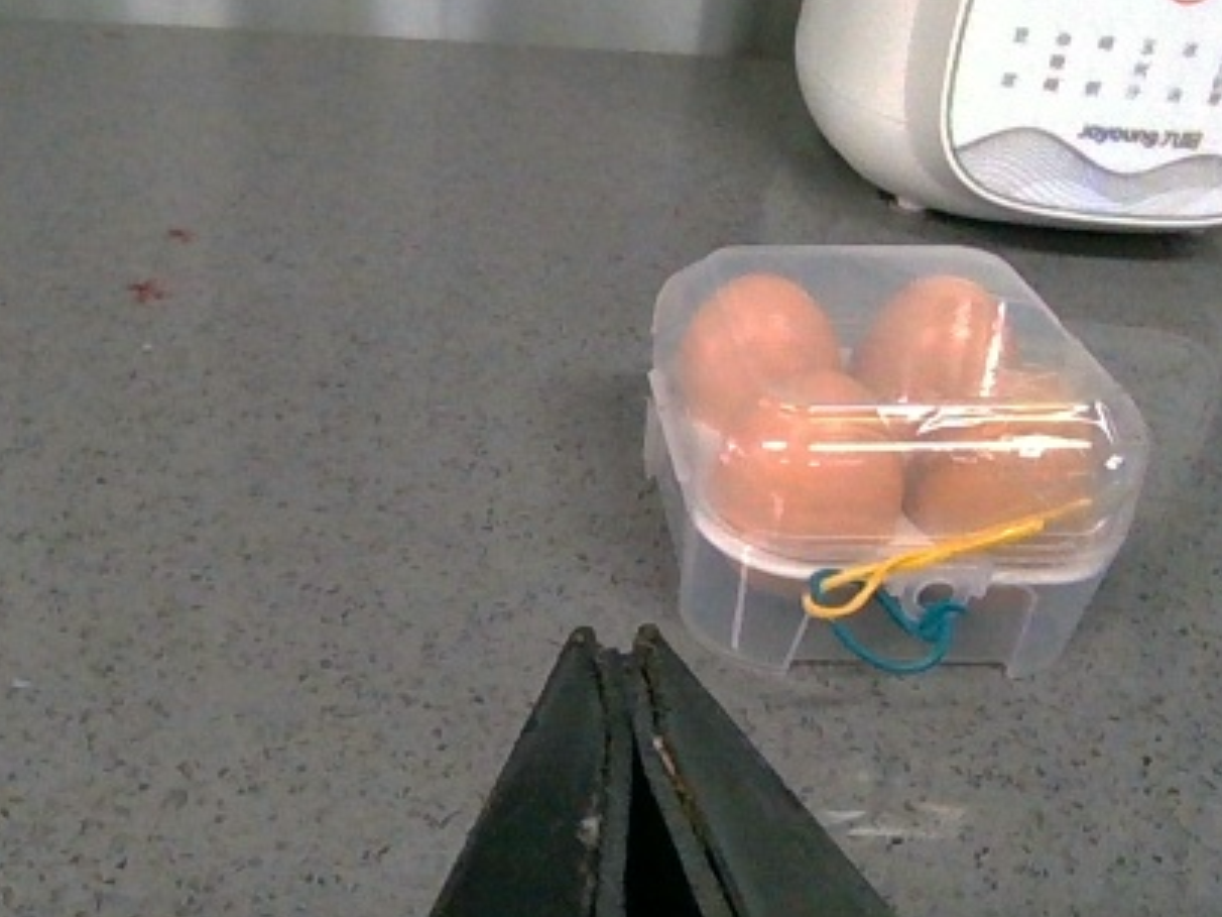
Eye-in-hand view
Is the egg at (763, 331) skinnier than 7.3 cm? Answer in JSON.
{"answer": true}
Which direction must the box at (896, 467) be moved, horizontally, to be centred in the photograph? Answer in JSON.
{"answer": "left"}
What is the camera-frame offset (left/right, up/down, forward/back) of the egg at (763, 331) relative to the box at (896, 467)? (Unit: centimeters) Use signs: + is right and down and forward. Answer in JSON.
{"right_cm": -1.9, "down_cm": -3.1, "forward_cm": 3.8}
